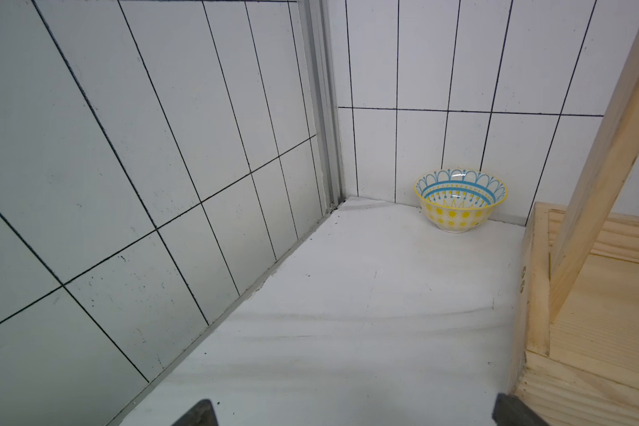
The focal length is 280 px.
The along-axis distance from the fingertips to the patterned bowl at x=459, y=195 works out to 34 cm.
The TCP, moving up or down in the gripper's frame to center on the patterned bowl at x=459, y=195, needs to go 3 cm down.
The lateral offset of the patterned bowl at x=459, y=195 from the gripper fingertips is 16 cm right.
